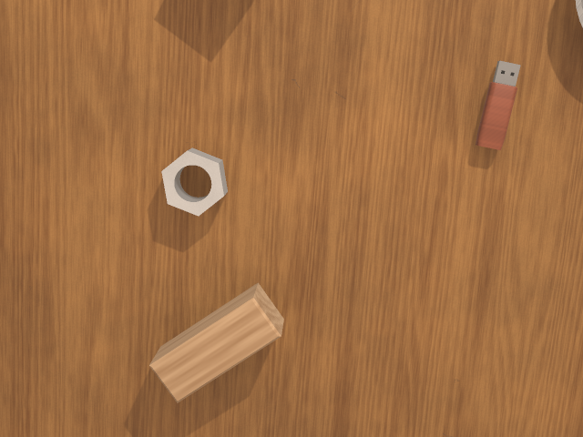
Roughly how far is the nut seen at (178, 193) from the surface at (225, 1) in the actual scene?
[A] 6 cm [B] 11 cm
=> B
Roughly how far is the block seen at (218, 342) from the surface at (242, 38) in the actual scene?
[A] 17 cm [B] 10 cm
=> A
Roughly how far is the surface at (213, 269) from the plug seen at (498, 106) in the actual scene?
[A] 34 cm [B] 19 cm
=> B
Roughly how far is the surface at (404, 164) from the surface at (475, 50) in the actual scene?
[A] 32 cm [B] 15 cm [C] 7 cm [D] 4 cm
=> C
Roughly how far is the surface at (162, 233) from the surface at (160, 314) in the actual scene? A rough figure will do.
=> 5 cm
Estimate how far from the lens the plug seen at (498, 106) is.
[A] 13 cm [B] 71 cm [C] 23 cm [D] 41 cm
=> D
